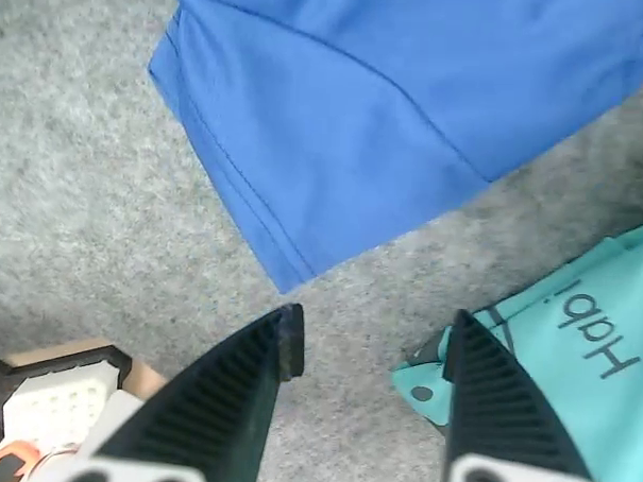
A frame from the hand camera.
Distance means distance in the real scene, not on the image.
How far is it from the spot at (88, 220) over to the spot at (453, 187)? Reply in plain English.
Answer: approx 0.167 m
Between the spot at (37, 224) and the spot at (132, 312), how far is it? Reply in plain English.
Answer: Around 0.060 m, point to point.
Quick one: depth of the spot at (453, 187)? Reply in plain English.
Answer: Estimated at 0.216 m.
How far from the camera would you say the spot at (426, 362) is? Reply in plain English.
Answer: 0.233 m, roughly.
